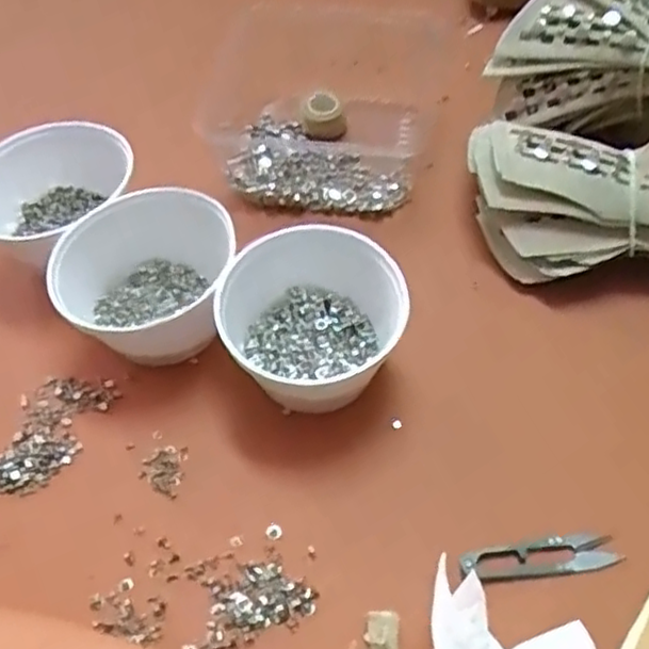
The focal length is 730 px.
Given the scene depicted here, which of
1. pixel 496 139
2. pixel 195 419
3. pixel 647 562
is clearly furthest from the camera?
pixel 496 139

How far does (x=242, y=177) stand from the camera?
647 millimetres

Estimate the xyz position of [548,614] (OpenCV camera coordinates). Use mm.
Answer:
(136, 176, 443)

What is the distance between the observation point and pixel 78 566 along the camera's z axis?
0.480m

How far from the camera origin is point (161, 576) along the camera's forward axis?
46.6 centimetres

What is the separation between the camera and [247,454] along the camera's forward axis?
0.514 m

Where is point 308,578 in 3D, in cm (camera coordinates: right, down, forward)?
(-1.0, 16.1, 46.1)

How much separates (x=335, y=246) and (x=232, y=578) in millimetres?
237

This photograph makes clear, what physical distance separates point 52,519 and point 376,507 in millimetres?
223

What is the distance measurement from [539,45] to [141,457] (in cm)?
45.1

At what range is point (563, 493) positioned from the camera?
1.629ft

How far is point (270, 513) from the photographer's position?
1.598 feet

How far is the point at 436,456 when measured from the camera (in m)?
0.515

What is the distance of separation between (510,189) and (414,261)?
0.322 feet

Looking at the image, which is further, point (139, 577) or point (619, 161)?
point (619, 161)

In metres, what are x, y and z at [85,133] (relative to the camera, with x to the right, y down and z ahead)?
(-0.193, -0.154, 0.594)

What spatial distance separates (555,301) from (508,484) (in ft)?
0.528

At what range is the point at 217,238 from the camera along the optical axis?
1.948 ft

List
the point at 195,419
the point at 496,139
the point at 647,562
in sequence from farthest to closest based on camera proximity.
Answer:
the point at 496,139 → the point at 195,419 → the point at 647,562

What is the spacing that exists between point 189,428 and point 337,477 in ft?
0.368

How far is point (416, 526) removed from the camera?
487 mm

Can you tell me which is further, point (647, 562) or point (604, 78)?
point (604, 78)

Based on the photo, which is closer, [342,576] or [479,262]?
[342,576]
